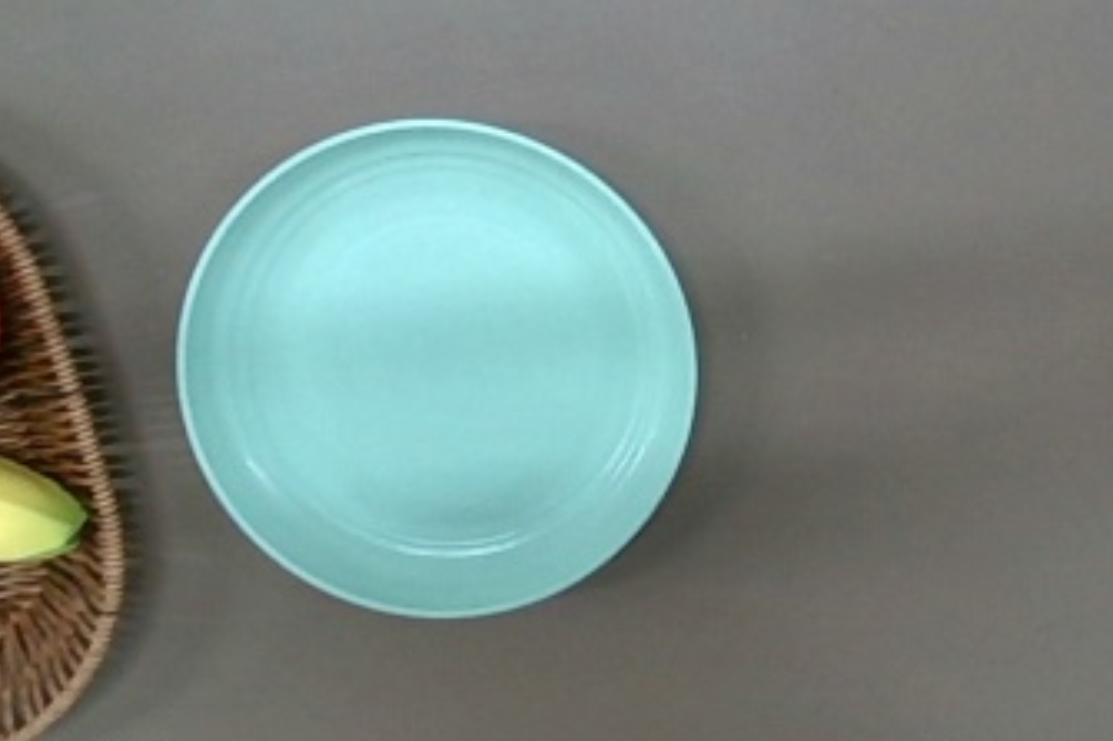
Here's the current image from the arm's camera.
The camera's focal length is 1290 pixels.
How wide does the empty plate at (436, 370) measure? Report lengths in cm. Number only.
20.0

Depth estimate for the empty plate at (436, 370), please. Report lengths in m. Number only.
0.514

